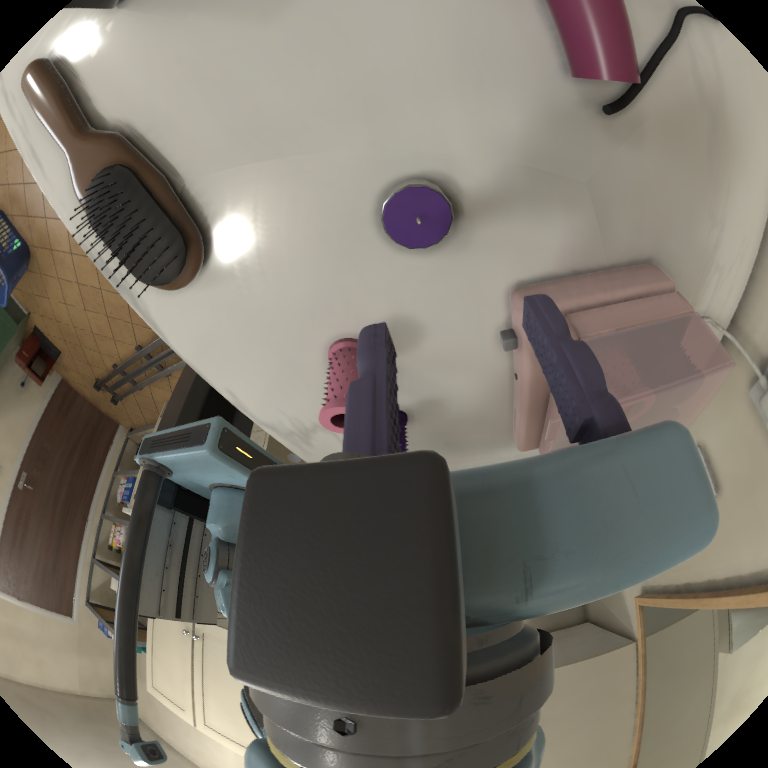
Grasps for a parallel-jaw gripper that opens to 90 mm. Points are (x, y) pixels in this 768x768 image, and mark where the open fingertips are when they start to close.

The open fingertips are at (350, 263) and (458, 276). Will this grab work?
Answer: No

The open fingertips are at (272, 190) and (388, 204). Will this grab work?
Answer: No

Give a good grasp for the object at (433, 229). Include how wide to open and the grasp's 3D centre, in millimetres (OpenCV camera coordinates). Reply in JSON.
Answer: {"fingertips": [[363, 229], [467, 198]], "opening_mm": 59, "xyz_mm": [17, -92, 141]}

